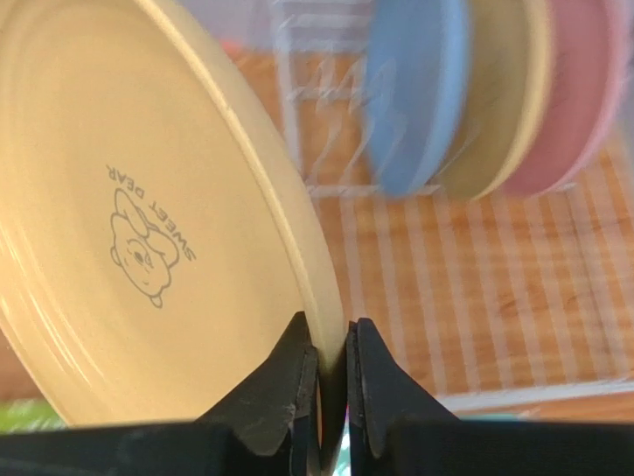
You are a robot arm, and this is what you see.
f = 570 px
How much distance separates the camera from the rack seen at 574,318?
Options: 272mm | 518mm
518mm
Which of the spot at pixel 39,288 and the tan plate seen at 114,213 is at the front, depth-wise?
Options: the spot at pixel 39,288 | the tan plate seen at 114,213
the tan plate seen at 114,213
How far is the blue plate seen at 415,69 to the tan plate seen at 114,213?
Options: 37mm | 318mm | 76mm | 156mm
318mm
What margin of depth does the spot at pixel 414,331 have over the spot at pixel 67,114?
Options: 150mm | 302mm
302mm
